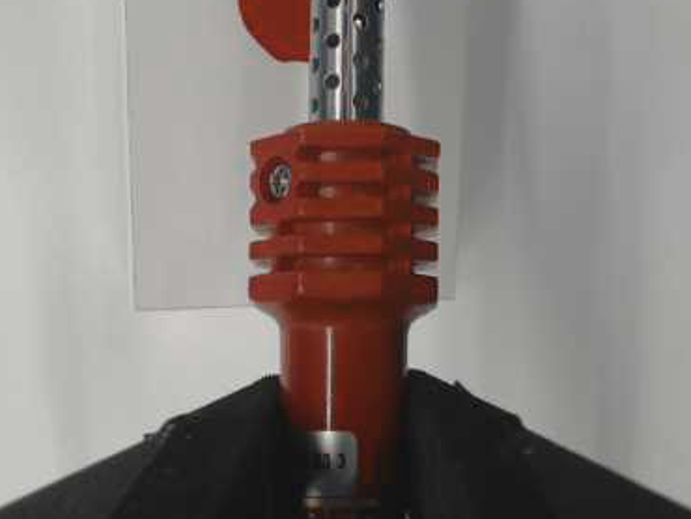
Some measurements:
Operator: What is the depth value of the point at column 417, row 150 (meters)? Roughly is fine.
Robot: Depth: 0.15 meters.
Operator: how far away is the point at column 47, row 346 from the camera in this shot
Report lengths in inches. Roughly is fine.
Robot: I'd say 9 inches.
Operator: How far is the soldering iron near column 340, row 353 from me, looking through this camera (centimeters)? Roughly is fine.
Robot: It's roughly 15 centimeters from the lens.
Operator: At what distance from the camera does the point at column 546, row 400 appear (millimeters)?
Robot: 252 millimeters.
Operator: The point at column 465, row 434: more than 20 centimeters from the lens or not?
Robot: No
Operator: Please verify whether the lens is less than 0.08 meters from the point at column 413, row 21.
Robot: No
